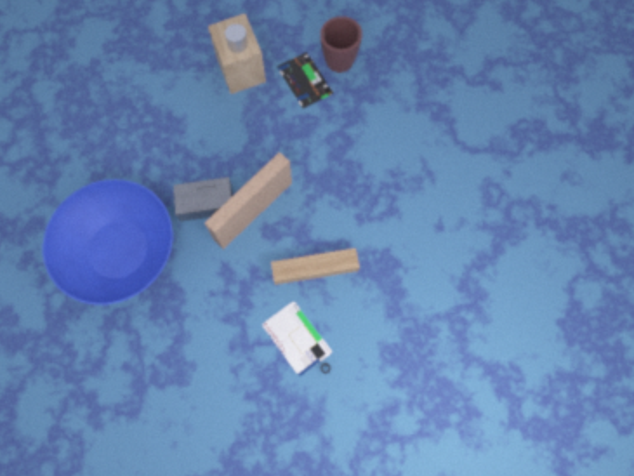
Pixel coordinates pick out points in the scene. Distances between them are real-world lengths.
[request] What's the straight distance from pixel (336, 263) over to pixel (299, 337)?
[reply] 11.1cm
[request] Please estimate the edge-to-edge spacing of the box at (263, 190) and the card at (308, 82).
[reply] 11.4cm
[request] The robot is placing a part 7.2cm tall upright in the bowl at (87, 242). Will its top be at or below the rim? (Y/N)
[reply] N
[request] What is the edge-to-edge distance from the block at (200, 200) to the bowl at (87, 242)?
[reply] 1.6cm
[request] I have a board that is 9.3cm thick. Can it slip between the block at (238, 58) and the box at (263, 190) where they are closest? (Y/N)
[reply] Y
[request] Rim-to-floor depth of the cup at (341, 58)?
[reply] 6.4cm
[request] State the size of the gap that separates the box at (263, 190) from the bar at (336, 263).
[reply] 6.7cm
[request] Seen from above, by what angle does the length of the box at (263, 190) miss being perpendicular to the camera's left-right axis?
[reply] 44°
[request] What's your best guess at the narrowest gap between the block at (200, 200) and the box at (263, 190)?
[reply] 0.8cm
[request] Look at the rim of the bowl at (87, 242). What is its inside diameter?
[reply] 17.3cm
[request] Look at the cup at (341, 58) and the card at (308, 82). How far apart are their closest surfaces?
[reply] 1.4cm
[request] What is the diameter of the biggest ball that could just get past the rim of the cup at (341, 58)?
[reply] 5.2cm
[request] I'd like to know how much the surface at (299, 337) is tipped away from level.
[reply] 0°
